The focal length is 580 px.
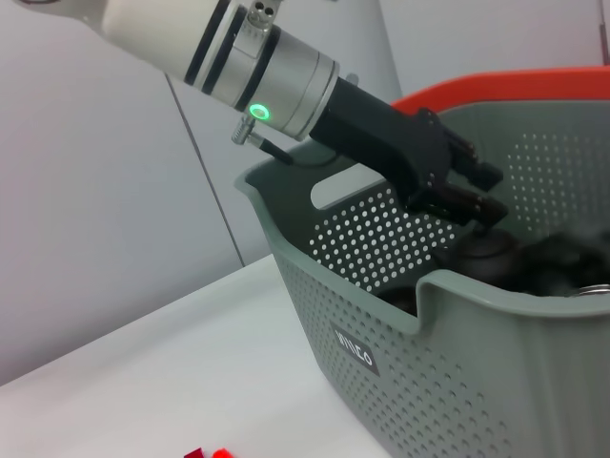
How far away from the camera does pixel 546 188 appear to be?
0.509 metres

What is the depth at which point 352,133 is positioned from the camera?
0.396 meters

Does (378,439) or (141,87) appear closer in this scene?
(378,439)

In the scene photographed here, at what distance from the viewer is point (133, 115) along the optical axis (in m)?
0.717

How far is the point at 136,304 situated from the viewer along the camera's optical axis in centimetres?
78.1

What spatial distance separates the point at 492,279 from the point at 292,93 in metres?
0.262

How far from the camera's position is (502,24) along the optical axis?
0.609m

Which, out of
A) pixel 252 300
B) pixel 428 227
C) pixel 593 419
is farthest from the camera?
pixel 252 300

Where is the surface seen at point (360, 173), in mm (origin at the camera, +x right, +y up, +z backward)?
(75, 89, -866)

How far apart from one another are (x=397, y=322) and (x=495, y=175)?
0.247 m

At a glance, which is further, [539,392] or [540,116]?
[540,116]

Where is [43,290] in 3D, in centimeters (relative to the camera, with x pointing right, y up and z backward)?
(-33.5, -7.3, -73.1)

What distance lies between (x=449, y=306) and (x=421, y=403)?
0.094 meters

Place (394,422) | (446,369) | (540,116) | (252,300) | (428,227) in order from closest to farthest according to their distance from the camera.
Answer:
(446,369) < (394,422) < (540,116) < (428,227) < (252,300)

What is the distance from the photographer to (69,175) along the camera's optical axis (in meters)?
0.707

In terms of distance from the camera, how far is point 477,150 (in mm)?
550

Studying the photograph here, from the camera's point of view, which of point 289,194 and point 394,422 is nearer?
point 394,422

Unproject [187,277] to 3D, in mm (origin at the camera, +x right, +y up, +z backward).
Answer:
(-170, -62, -799)

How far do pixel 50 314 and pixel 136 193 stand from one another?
18.8 centimetres

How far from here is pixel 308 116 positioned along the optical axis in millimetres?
381

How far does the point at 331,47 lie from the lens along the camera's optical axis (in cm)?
79.6

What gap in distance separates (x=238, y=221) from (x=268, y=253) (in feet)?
0.219

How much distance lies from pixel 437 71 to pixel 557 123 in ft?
0.972
